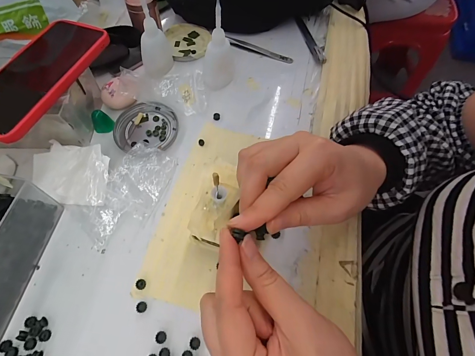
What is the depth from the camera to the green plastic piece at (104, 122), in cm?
33.7
